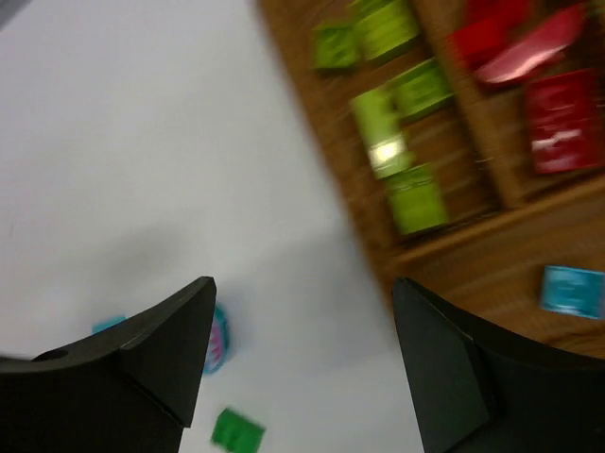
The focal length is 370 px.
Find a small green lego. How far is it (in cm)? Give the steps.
Position in the image: (421, 90)
Edge pixels: (396, 102), (444, 78)
Size in the image = √((444 - 396)² + (102 - 78)²) = 54 px
True size ≈ 3.7 cm
Distance from the camera = focal length · true size / size in the image = 370 · 3.7 / 54 = 25.4 cm
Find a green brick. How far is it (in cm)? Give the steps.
Position in the image: (335, 44)
Edge pixels: (334, 22), (336, 68)
Size in the image = √((336 - 334)² + (68 - 22)²) = 46 px
True size ≈ 3.4 cm
Distance from the camera = focal length · true size / size in the image = 370 · 3.4 / 46 = 27.3 cm
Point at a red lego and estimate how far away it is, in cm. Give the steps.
Position in the image: (561, 104)
Edge pixels: (560, 74), (570, 170)
Size in the image = √((570 - 560)² + (170 - 74)²) = 97 px
True size ≈ 6.3 cm
Distance from the camera = focal length · true size / size in the image = 370 · 6.3 / 97 = 24.0 cm
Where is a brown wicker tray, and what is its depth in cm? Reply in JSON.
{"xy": [498, 277], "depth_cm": 28.5}
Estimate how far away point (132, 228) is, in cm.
40.3
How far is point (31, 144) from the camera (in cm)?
44.1
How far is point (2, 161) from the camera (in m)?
0.461
